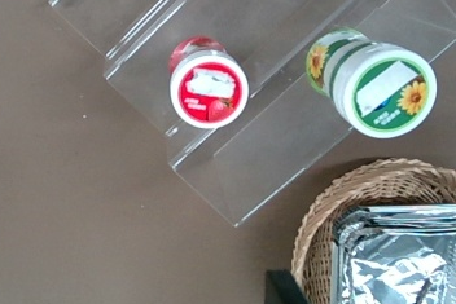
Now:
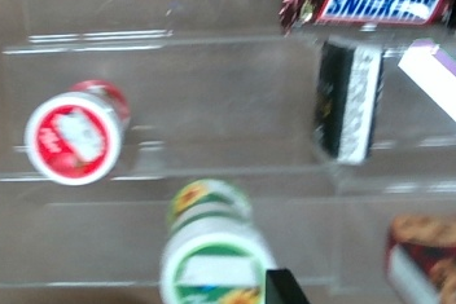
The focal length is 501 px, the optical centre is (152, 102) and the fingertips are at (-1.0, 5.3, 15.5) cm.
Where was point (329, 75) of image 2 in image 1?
out of view
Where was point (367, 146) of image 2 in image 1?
out of view
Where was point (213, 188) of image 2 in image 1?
[327, 42]
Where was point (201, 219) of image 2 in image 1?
[341, 65]
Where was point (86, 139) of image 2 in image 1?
[218, 82]
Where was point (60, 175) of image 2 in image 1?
[220, 120]
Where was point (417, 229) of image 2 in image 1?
out of view
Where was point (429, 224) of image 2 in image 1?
out of view
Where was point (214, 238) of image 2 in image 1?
[362, 70]
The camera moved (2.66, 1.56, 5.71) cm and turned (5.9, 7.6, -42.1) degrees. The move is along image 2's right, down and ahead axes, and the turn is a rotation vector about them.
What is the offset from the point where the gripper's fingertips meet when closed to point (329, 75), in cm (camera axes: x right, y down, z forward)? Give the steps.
In image 1: out of view, so can't triangulate
Estimated depth ≈ 32.7 cm
Right of the camera = (x - centre x) * depth / focal length = (329 - 152) * 32.7 / 501 = 11.6 cm
Down from the camera = (y - centre y) * depth / focal length = (75 - 102) * 32.7 / 501 = -1.8 cm
Offset = (right, down, depth) - fingertips = (11.6, -1.8, 32.7) - (-1.0, 5.3, 15.5) = (12.6, -7.1, 17.2) cm
If I closed now, would that point be between the fingertips? no
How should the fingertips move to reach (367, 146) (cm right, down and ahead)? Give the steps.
In image 1: out of view, so can't triangulate
Estimated depth ≈ 31.6 cm
Right of the camera = (x - centre x) * depth / focal length = (367 - 152) * 31.6 / 501 = 13.6 cm
Down from the camera = (y - centre y) * depth / focal length = (146 - 102) * 31.6 / 501 = 2.8 cm
Offset = (right, down, depth) - fingertips = (13.6, 2.8, 31.6) - (-1.0, 5.3, 15.5) = (14.6, -2.5, 16.1) cm
If I closed now, would that point be between the fingertips? no
